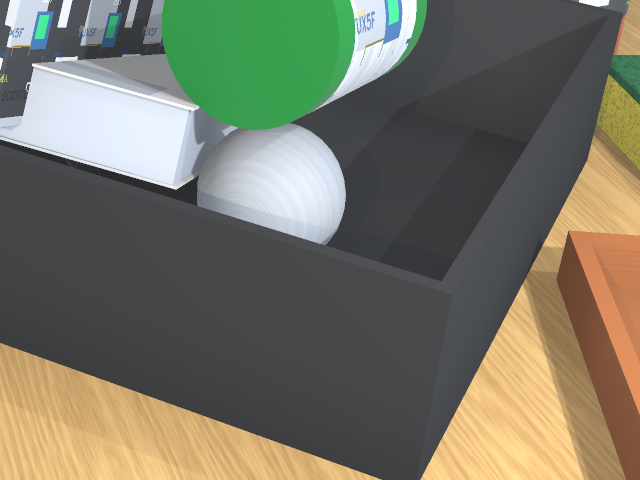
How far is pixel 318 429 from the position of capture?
407mm

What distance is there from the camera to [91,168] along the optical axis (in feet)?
1.743

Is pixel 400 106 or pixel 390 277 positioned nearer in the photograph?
pixel 390 277

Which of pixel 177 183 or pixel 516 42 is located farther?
pixel 516 42

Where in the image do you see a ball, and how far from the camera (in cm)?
(275, 181), 46.2 cm

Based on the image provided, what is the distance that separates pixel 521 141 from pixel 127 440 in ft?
0.930

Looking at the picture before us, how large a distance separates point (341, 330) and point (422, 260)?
0.444 ft

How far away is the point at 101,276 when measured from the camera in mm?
412

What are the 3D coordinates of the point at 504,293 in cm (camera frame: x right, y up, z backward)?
(6.8, -2.0, -46.9)

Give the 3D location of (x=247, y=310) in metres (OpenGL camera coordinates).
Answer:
(-0.022, -0.022, -0.395)

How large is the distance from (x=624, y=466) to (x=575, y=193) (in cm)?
18.9

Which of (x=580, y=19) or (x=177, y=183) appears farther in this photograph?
(x=580, y=19)

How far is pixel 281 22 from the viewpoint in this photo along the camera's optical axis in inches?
17.19

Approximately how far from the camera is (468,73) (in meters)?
0.611

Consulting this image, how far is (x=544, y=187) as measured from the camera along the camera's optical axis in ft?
1.606

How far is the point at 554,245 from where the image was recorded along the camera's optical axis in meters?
0.542

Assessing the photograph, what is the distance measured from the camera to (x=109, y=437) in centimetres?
40.9

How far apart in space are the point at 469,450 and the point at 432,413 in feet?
0.124
